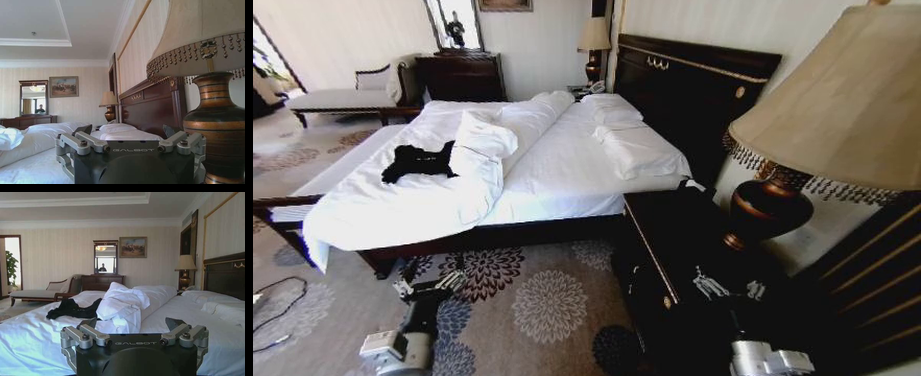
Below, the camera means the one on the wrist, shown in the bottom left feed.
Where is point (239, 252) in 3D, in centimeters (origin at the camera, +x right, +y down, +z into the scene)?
(132.8, -37.9, 170.5)

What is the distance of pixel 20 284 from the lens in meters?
4.743

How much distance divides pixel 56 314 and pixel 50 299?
10.577 ft

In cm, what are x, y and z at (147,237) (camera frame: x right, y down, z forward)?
(69.0, -138.7, 426.7)

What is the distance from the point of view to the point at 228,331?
978mm

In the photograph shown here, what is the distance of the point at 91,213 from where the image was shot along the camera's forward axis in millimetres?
3868

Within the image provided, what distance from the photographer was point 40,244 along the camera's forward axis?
14.872 ft

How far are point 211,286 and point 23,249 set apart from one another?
5.089 m

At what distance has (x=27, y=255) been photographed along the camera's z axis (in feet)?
15.081

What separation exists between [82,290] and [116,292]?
313.4cm

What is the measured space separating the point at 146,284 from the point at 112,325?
3569mm

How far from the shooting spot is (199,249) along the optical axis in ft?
9.623

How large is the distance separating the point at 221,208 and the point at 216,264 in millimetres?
819

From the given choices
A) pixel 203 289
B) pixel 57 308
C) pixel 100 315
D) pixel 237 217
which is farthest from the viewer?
pixel 203 289

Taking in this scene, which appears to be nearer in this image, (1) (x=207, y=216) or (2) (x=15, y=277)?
(1) (x=207, y=216)

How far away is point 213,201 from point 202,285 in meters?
1.379

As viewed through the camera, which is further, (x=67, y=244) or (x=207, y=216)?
(x=67, y=244)

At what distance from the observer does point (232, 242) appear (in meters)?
1.917

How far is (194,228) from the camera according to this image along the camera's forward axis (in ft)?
10.345

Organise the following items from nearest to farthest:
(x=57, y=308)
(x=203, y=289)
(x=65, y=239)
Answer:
(x=57, y=308) < (x=203, y=289) < (x=65, y=239)

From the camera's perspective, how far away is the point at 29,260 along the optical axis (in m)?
4.603

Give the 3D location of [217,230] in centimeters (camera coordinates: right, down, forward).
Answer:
(145.1, -83.9, 227.7)

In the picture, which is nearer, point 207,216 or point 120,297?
point 120,297
